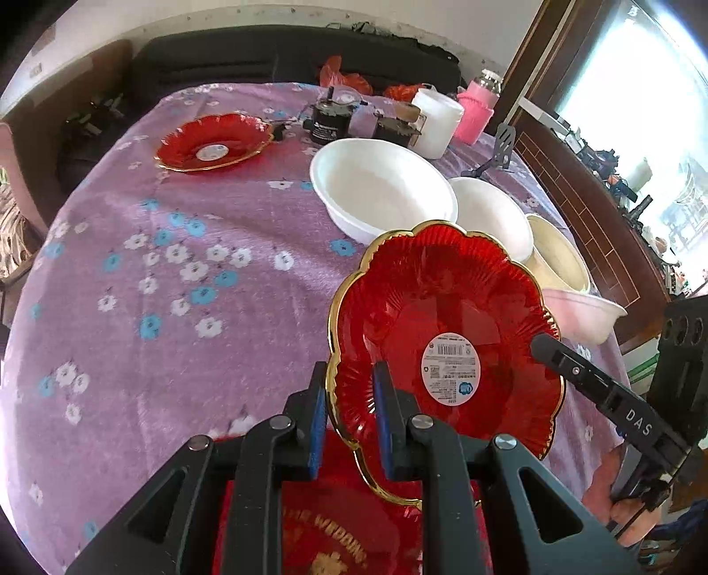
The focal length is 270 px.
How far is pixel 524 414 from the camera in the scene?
14.2 cm

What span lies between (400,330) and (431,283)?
38mm

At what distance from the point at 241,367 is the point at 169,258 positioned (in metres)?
0.129

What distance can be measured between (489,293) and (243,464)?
175 millimetres

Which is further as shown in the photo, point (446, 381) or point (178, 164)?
point (178, 164)

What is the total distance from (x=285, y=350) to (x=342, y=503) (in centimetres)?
12.3

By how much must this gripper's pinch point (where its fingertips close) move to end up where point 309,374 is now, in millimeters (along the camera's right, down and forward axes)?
(-33, 22, 66)

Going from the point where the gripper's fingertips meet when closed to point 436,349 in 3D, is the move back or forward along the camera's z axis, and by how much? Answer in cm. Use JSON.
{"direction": "forward", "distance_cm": 2.2}

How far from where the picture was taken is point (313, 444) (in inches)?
2.89

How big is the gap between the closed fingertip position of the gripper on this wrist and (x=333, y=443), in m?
0.080

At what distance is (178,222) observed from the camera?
0.228 metres

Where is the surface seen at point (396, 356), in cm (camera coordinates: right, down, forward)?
(2.3, 3.1, 14.4)

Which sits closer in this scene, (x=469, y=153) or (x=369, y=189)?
(x=369, y=189)

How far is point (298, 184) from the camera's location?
0.294 meters

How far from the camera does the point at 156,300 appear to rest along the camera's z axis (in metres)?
0.190

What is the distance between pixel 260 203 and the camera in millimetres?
266

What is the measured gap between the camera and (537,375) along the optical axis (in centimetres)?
15.0

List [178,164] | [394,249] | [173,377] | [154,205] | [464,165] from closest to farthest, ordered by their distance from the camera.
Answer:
[394,249]
[173,377]
[154,205]
[178,164]
[464,165]

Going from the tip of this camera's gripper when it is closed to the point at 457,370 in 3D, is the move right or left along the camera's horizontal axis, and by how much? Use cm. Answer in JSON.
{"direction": "right", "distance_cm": 6.3}

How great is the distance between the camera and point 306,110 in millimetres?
406

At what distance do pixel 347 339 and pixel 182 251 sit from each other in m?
0.197

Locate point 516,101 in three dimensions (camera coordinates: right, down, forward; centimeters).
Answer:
(91.5, -110.8, 101.5)

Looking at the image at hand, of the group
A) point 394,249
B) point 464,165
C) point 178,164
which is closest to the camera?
point 394,249

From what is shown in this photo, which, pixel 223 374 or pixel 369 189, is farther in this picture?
pixel 369 189

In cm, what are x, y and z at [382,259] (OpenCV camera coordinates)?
(1.5, -2.0, 14.0)

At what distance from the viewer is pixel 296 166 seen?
31.2 cm

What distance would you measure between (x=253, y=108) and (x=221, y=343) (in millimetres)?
438
